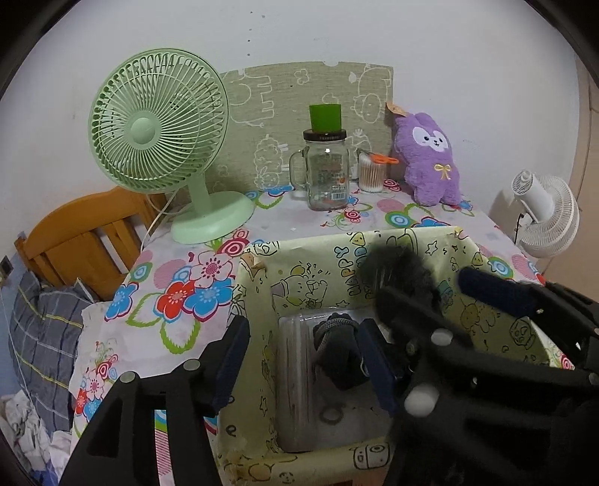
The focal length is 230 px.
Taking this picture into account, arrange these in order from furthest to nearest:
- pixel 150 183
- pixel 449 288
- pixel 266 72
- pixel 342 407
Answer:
pixel 266 72 > pixel 150 183 > pixel 449 288 > pixel 342 407

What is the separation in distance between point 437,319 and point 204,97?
0.306 meters

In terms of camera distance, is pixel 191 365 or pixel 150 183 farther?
pixel 150 183

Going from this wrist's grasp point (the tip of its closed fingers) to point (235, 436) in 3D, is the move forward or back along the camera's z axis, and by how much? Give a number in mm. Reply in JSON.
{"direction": "back", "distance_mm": 53}

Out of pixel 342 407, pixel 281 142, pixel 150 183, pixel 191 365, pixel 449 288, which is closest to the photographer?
pixel 191 365

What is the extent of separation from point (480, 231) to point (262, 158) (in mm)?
465

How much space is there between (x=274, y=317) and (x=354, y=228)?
0.212 m

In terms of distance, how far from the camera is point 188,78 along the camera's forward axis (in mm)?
181

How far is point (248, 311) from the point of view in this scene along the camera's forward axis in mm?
143

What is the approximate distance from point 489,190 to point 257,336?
2.640ft

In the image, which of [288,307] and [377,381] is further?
[288,307]

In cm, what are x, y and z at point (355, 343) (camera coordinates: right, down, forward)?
(3.7, 5.7, 14.9)

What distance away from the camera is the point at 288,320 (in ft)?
0.706

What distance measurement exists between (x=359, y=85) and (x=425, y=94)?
16.7 centimetres

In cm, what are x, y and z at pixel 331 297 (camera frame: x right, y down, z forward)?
(2.6, 3.2, 20.4)

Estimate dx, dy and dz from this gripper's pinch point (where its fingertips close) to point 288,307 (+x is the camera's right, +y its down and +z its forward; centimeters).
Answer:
(-1.2, 0.8, 8.0)

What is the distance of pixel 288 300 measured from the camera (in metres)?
0.204

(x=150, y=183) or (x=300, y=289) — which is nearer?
(x=300, y=289)

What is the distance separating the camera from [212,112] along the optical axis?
226 millimetres

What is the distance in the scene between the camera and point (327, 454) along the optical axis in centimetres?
7.4

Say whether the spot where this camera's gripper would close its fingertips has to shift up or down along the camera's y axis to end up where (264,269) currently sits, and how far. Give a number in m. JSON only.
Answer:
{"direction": "up", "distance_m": 0.029}

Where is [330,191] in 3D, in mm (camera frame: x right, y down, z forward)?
(47, -119, 376)

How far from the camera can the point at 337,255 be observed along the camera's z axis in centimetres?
17.8

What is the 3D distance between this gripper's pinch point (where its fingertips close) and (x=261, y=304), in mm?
54

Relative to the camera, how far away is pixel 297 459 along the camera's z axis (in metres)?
0.073

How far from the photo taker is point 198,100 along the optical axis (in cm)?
20.5

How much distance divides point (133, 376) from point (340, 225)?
1.125 feet
